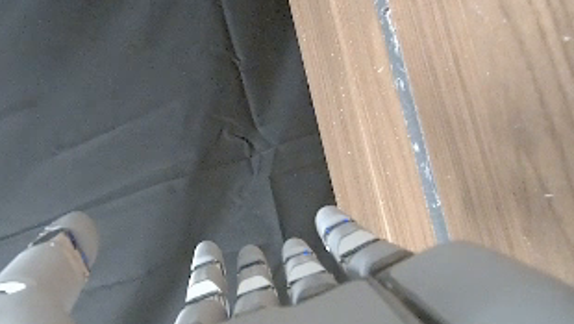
### From where this photo was taken, how far away is the spot at pixel 567,65 in centimetres? Roughly is fine.
approximately 16 centimetres

### What's the distance from my viewpoint to the spot at pixel 400,128 in centimetres? Roughly is fine.
approximately 30 centimetres

### How do the spot at pixel 499,95 and the spot at pixel 224,58 compare, which is closer to the camera?
the spot at pixel 499,95

### How do the spot at pixel 528,245 and the spot at pixel 297,100 compare, which is closer to the camera?
the spot at pixel 528,245

